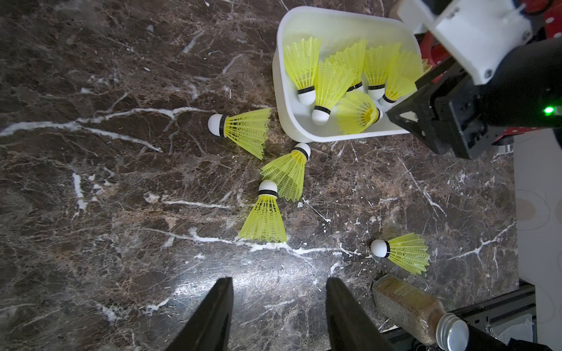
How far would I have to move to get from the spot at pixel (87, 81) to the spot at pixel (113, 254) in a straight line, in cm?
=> approx. 19.1 cm
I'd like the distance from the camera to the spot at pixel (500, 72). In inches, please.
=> approx. 5.7 in
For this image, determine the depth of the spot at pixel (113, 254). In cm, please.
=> approx. 22.9 cm
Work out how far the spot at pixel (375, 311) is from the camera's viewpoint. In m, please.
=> approx. 0.349 m
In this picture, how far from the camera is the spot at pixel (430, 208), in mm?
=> approx. 402 mm
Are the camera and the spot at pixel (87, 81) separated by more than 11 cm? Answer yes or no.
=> yes
